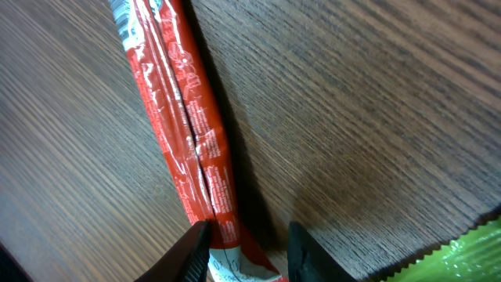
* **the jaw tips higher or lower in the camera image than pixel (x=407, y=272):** Higher.
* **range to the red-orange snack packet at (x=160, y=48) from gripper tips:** 7.4 centimetres.
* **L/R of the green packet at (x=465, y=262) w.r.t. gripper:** Right.
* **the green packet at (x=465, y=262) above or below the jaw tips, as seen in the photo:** Below.
